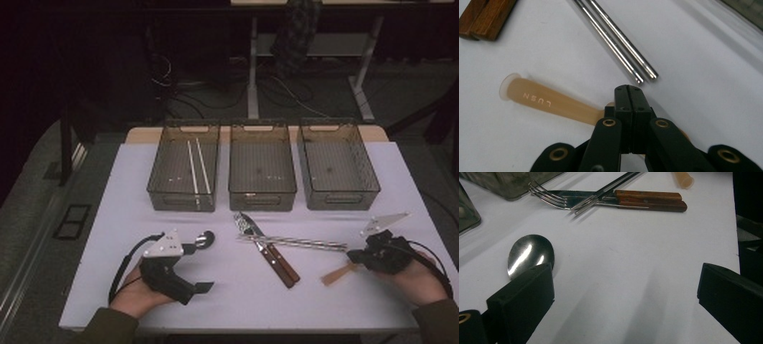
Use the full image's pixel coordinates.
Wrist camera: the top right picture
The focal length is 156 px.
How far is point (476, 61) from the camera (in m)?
0.128
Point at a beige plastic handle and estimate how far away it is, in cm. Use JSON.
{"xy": [545, 102], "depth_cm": 11.0}
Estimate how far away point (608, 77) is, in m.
0.122
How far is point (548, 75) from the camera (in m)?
0.123
